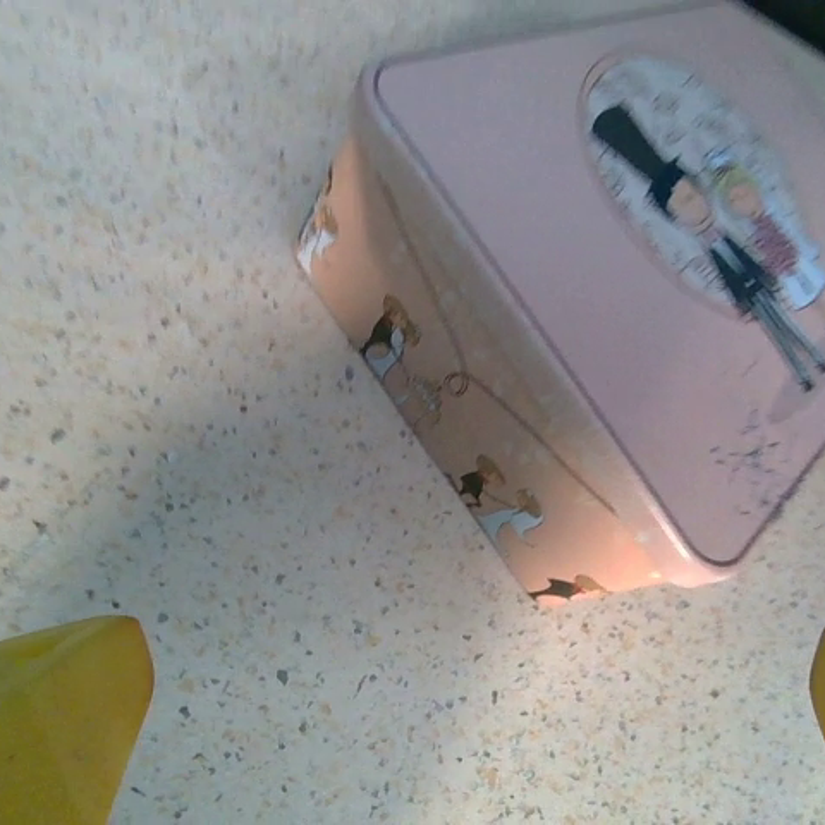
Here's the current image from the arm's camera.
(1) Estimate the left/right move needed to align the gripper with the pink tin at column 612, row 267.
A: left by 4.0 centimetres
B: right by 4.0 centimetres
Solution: B
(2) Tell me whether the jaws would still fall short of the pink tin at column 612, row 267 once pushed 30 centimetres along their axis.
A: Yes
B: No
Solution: B
